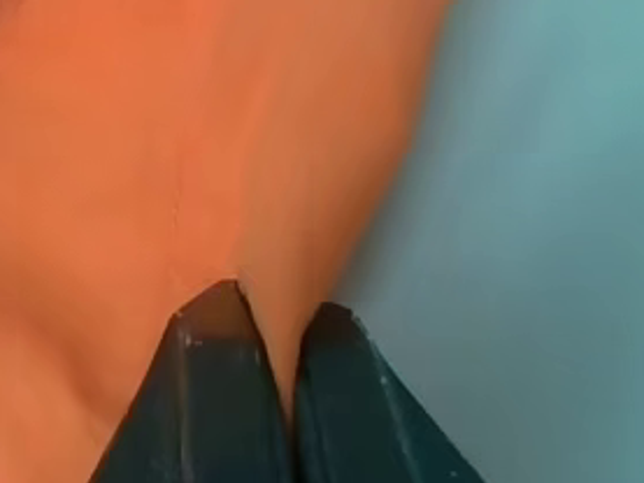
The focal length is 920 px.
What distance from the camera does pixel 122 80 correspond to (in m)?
0.13

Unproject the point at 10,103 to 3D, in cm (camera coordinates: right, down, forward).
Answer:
(-4.8, -2.1, 13.6)

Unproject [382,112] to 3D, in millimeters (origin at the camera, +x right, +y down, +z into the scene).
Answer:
(6, -13, 94)

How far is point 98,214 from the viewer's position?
124mm

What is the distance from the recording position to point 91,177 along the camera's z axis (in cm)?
12.7

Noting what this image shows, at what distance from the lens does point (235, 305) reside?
3.17 inches

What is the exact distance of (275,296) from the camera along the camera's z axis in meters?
0.08

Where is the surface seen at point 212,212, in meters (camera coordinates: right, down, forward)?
(-0.013, -0.003, 0.110)

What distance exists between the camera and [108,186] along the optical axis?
0.411 feet

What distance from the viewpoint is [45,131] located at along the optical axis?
0.13 m

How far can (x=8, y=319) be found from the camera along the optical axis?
4.57 inches

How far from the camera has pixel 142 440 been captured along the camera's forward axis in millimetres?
67

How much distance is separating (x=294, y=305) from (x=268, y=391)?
12 millimetres
